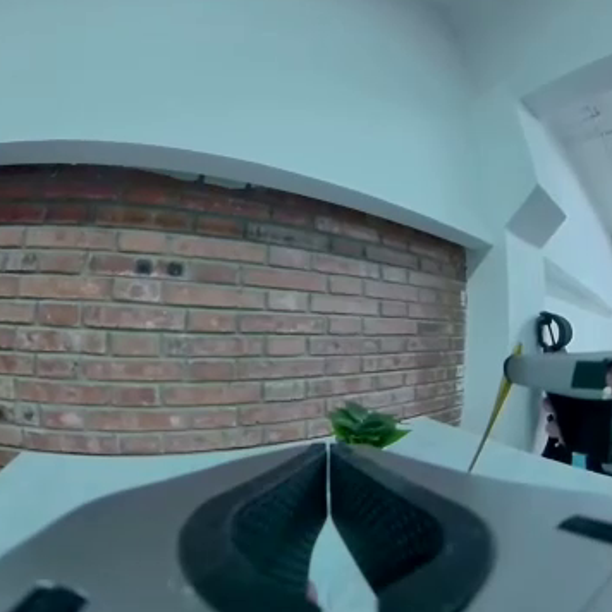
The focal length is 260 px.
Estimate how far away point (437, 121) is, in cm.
80.8
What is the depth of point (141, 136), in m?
0.385
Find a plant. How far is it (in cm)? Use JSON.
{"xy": [363, 427], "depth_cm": 47.6}
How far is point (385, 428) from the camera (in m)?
0.471
